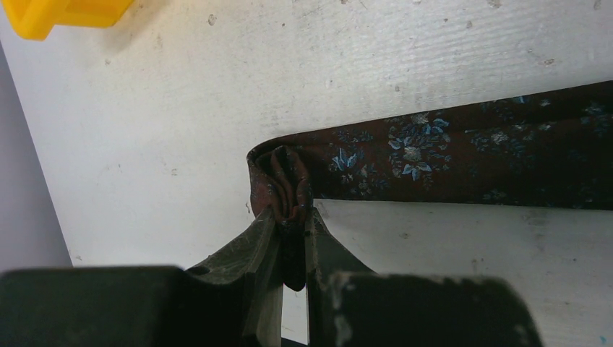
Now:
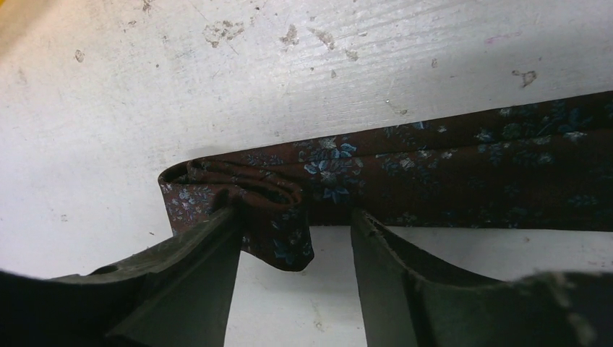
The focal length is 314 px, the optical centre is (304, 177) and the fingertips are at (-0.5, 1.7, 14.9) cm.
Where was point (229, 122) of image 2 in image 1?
[348, 78]
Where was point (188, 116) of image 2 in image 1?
[306, 72]
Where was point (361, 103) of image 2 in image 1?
[497, 55]
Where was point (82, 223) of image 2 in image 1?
[189, 178]
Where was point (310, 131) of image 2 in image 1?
[434, 87]
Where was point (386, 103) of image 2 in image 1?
[528, 53]
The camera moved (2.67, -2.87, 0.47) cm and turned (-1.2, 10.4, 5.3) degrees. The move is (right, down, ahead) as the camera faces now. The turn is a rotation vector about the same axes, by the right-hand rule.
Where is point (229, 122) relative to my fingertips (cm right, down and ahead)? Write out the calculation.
Match in image 1: (348, 78)
Lens distortion: small
Corrected for the turn = (348, 78) rotated by (1.2, -10.4, -5.3) degrees = (281, 70)
Shift in x = 281 - 229 = 52 px
Pixels from centre = 281 - 304 = -23 px
Depth = (focal length × move right - pixels from centre × move ahead) / shift = (314 × 2.67 - (-23) × 0.47) / 52 = (838.38 - (-10.81)) / 52 = 849.19 / 52 = 16.3 cm
Right of the camera = (x - centre x) × depth / focal length = (229 - 304) × 16.3 / 314 = -3.9 cm
Down from the camera = (y - centre y) × depth / focal length = (122 - 177) × 16.3 / 314 = -2.9 cm
Offset = (right, down, depth) - fingertips = (-3.9, -2.9, 16.3) - (-0.5, 1.7, 14.9) = (-3.4, -4.6, 1.4) cm
Between the fingers? no
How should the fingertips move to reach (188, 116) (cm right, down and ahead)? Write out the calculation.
Match in image 1: (306, 72)
Lens distortion: small
Corrected for the turn = (306, 72) rotated by (1.2, -10.4, -5.3) degrees = (238, 66)
Shift in x = 238 - 188 = 50 px
Pixels from centre = 238 - 304 = -66 px
Depth = (focal length × move right - pixels from centre × move ahead) / shift = (314 × 2.67 - (-66) × 0.47) / 50 = (838.38 - (-31.02)) / 50 = 869.4 / 50 = 17.4 cm
Right of the camera = (x - centre x) × depth / focal length = (188 - 304) × 17.4 / 314 = -6.4 cm
Down from the camera = (y - centre y) × depth / focal length = (116 - 177) × 17.4 / 314 = -3.4 cm
Offset = (right, down, depth) - fingertips = (-6.4, -3.4, 17.4) - (-0.5, 1.7, 14.9) = (-5.9, -5.1, 2.5) cm
Between the fingers? no
